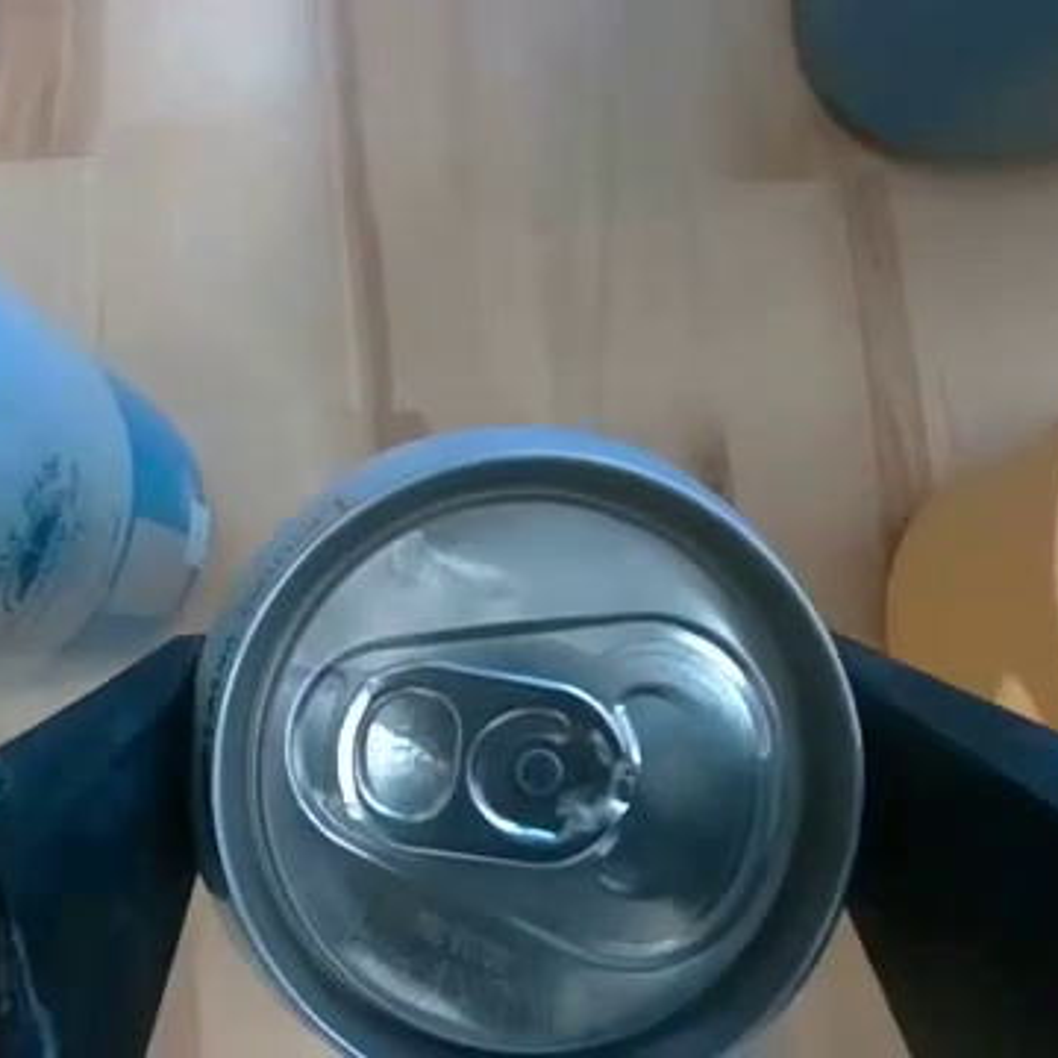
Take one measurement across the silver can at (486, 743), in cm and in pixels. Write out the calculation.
Real span: about 5.6 cm
Endpoints: (201, 743), (859, 743)
Apparent span = 859 - 201 = 658 px
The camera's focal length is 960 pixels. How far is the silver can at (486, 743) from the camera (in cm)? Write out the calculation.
Depth = focal length * real span / apparent span = 960 * 5.6 / 658 = 8.2 cm
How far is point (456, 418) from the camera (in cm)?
20.7
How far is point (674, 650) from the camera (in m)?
0.08
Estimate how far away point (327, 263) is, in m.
0.21
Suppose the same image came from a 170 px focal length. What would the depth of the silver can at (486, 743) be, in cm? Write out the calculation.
Depth = focal length * real span / apparent span = 170 * 5.6 / 658 = 1.4 cm
